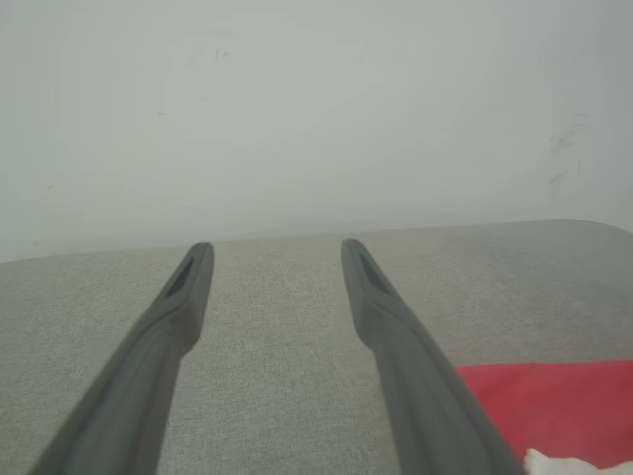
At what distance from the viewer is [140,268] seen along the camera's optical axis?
40.0 centimetres

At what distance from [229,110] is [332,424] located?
0.489 meters

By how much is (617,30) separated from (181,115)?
858 millimetres

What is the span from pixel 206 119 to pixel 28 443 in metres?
0.480

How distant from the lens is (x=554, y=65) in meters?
0.635

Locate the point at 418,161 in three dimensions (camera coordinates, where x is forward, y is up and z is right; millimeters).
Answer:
(668, 154, 206)

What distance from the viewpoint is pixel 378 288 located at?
0.084 m

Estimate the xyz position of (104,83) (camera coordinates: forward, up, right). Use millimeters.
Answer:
(475, 245, -337)

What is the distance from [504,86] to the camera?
2.073 ft

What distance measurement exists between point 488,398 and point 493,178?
1.968 ft

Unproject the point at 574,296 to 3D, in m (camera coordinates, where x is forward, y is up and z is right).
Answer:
(0.383, -0.068, 0.296)

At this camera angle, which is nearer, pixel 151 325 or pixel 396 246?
pixel 151 325

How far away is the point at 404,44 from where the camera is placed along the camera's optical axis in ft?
1.814

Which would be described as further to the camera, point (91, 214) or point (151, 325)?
point (91, 214)

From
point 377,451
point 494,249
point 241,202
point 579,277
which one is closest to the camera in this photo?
point 377,451

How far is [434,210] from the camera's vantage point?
737 mm

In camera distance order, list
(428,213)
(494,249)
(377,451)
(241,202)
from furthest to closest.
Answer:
(428,213), (241,202), (494,249), (377,451)

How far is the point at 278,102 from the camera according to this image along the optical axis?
548 millimetres

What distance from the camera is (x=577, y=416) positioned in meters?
0.247

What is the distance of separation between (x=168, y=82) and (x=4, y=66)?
246mm

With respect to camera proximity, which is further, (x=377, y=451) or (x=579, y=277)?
(x=579, y=277)

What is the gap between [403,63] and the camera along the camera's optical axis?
1.861 ft

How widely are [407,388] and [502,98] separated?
74.3 centimetres
